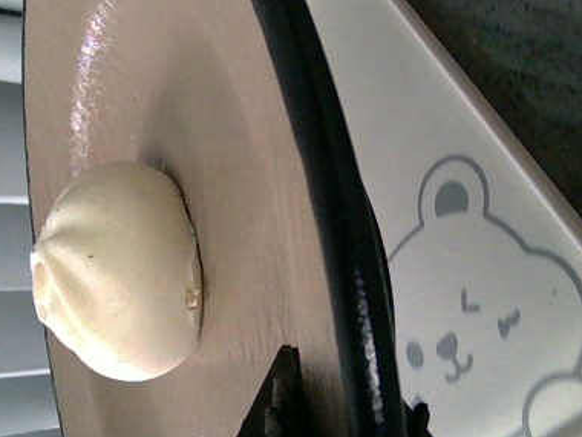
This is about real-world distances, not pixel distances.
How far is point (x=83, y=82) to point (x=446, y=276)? 14.7cm.
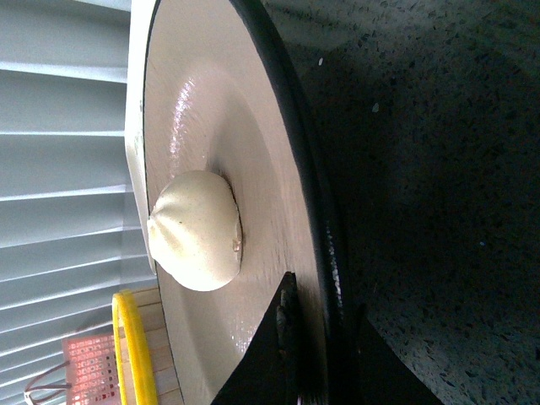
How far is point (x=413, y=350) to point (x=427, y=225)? 4.4cm.
